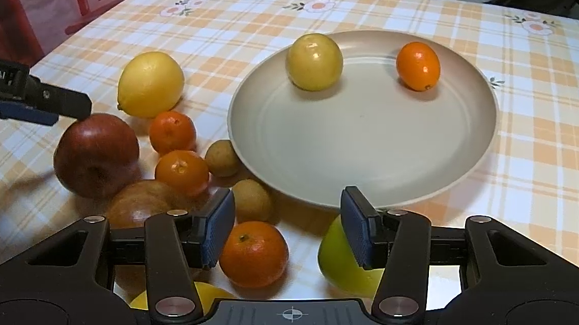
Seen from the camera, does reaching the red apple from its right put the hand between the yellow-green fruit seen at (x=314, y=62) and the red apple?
yes

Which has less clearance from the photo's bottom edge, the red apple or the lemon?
the red apple

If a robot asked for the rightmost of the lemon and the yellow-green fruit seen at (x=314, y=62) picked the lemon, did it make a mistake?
yes

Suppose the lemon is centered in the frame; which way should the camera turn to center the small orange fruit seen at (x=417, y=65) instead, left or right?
right

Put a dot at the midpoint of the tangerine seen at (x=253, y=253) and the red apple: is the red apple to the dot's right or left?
left

